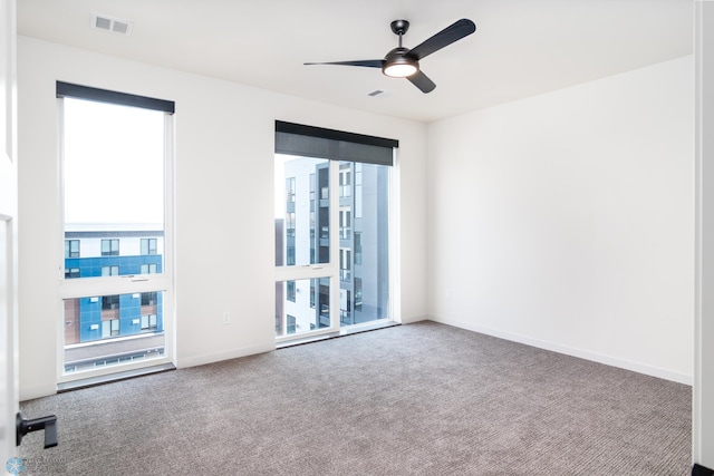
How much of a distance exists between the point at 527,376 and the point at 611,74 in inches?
111

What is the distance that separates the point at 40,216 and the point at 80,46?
4.48ft

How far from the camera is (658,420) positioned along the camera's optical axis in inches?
108

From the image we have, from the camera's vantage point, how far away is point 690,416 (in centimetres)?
282

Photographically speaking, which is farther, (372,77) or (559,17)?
(372,77)

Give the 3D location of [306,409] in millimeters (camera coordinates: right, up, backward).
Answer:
(-361, -1222, -2920)

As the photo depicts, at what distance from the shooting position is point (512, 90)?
166 inches

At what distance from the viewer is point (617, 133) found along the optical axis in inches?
148

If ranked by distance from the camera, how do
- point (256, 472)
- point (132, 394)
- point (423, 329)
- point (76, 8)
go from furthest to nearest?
point (423, 329) > point (132, 394) > point (76, 8) > point (256, 472)

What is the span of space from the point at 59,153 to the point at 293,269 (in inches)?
93.4

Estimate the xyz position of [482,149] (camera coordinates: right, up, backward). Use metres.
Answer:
(1.51, 1.06, -4.93)

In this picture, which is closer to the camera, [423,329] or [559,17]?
[559,17]

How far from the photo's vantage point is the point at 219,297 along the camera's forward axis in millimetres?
3980

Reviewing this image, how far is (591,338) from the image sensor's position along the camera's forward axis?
3.98m

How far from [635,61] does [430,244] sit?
301cm

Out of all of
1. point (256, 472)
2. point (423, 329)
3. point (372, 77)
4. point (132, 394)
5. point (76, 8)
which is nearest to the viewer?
point (256, 472)

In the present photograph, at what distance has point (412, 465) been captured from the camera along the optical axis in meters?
2.25

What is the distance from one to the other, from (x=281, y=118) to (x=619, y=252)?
11.7 feet

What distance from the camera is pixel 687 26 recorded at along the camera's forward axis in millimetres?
2793

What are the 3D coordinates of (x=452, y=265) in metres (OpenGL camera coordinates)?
(1.24, -0.36, -5.33)

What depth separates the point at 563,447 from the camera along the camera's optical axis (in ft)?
7.95

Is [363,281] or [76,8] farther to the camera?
[363,281]

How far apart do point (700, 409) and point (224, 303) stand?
3925 millimetres
